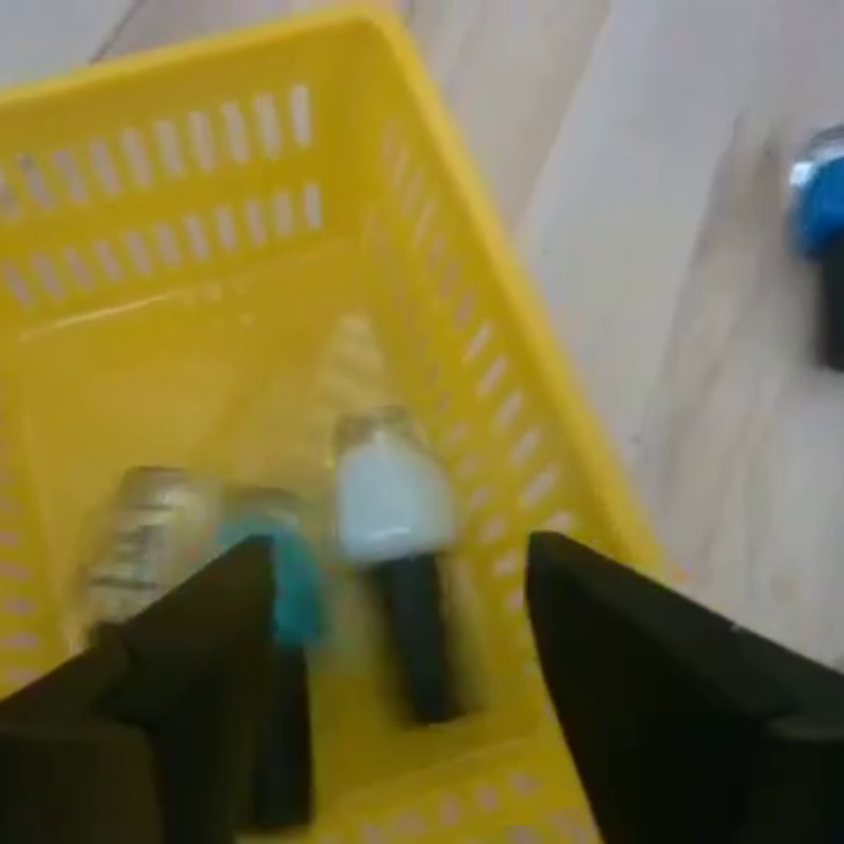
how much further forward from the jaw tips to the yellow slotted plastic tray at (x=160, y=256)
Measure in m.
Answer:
0.084 m
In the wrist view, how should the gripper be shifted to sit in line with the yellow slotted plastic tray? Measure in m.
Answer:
left by 0.052 m, then up by 0.033 m
